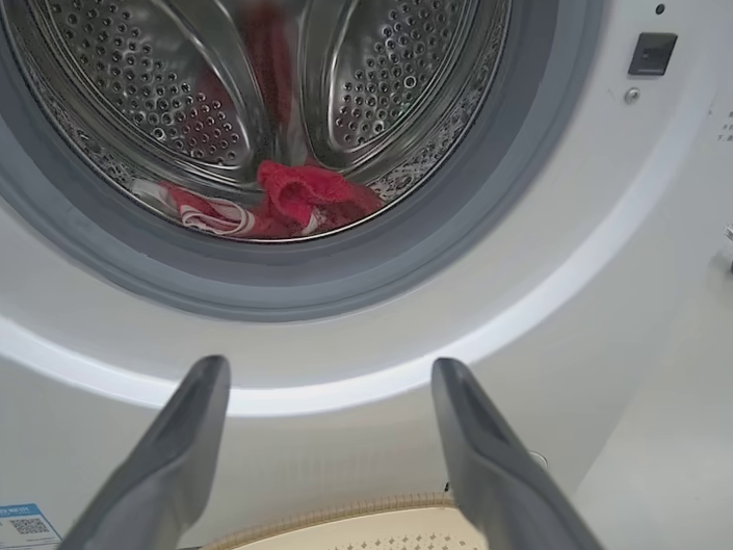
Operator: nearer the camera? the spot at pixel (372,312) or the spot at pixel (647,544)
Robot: spot at pixel (372,312)
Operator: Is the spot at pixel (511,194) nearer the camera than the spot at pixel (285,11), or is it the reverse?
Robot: spot at pixel (511,194)
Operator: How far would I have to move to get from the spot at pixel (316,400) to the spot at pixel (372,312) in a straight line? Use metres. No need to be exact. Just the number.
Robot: 0.08
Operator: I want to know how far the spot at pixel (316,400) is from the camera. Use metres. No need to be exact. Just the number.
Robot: 0.37
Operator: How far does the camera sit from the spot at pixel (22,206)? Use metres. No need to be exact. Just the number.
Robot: 0.25
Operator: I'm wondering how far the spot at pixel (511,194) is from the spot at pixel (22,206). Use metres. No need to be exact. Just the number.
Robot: 0.27
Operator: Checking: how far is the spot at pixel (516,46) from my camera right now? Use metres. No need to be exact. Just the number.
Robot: 0.27
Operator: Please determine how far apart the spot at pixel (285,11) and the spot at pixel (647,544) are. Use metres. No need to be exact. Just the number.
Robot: 0.66
